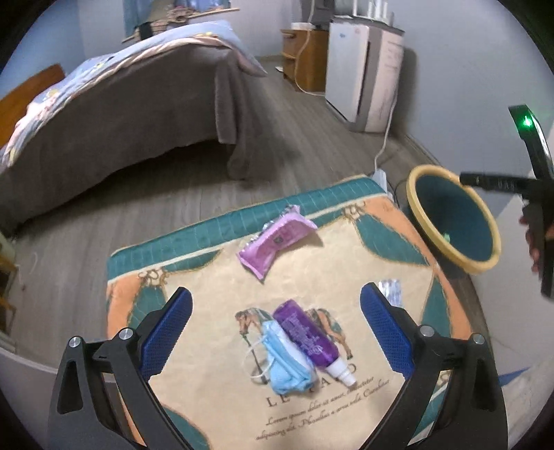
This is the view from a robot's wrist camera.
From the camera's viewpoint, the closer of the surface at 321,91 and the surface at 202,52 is the surface at 202,52.
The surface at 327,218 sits 32.2cm from the camera.
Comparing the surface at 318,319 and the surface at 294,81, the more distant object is the surface at 294,81.
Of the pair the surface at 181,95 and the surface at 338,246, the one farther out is the surface at 181,95.
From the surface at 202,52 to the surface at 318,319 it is 69.7cm.
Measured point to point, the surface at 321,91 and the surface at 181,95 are 120.0cm apart.
